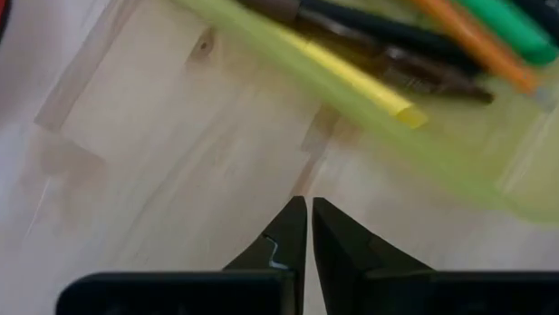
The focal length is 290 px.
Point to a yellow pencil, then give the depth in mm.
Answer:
(353, 78), 134 mm

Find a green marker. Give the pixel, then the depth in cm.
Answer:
(506, 24), 12.8 cm

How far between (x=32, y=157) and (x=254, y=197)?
10.0 cm

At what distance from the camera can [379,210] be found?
136 mm

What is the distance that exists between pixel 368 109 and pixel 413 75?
26 mm

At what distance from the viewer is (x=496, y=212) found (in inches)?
5.46

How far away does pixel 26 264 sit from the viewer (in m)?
0.13

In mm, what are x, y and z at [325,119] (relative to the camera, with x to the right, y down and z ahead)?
(22, -18, 138)

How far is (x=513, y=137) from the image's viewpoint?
0.464 ft

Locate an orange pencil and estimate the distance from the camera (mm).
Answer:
[469,42], 129 mm

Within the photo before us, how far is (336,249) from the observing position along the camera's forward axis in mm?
71

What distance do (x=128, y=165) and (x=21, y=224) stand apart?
5.2 cm

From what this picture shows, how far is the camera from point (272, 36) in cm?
13.8

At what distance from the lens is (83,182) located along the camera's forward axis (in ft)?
0.43

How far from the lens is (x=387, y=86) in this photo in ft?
0.46

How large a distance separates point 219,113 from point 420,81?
0.312 feet

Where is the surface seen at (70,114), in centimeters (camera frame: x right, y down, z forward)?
(-9.5, -1.9, 13.3)
